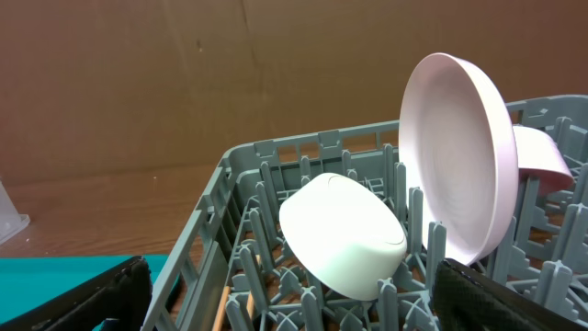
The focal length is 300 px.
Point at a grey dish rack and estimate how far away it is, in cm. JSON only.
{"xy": [245, 182], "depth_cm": 44.3}
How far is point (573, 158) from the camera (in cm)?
38.7
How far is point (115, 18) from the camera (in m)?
0.558
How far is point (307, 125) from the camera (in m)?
0.609
